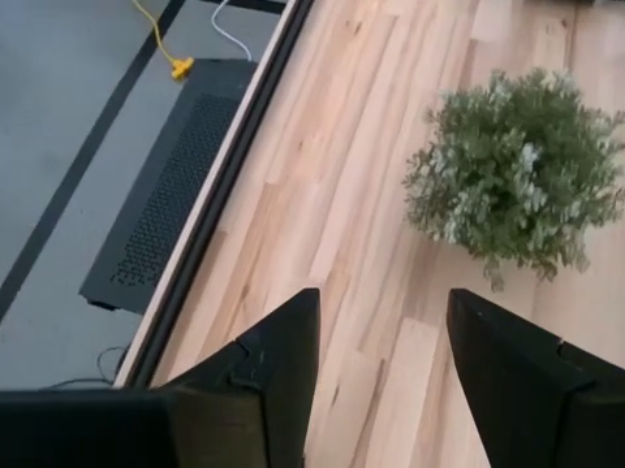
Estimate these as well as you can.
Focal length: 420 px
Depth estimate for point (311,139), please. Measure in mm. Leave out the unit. 570
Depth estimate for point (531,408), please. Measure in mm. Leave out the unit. 63
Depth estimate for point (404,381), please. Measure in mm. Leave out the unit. 443
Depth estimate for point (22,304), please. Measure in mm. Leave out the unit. 1495
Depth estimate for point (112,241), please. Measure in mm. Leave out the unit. 741
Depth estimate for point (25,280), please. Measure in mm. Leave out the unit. 1525
